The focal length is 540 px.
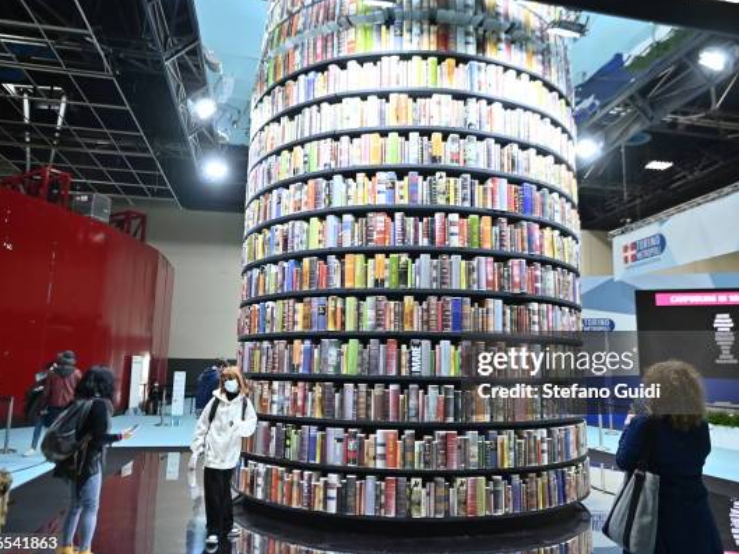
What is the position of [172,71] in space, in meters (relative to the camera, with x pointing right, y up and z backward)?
(-3.26, 3.41, -9.06)

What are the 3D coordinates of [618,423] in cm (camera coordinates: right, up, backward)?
(558, -329, -1196)

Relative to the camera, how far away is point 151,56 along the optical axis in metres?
8.48

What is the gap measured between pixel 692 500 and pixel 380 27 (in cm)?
436

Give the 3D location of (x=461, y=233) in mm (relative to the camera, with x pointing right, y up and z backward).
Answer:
(773, 362, -4500)

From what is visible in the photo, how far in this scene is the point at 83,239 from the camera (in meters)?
11.5

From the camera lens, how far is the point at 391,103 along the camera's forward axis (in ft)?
15.5

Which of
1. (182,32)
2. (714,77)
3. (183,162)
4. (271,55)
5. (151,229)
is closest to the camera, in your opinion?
(271,55)

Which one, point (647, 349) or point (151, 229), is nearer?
point (647, 349)

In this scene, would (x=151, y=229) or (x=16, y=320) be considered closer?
(x=16, y=320)

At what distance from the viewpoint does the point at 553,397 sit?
4.63m

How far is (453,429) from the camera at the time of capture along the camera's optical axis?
4.29 meters

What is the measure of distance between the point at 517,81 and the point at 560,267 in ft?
5.81

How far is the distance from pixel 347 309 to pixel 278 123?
2097 mm

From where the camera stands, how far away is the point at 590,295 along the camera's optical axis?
1316cm

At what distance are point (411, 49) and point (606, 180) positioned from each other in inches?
449

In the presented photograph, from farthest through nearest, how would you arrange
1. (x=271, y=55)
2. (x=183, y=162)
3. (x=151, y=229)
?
(x=151, y=229), (x=183, y=162), (x=271, y=55)

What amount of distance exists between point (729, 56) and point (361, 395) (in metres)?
7.00

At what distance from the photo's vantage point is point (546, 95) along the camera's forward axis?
203 inches

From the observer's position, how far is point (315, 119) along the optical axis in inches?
195

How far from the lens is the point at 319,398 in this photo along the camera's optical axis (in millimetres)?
4437

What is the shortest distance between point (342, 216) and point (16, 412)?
9429 mm

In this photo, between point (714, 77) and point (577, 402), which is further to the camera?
point (714, 77)
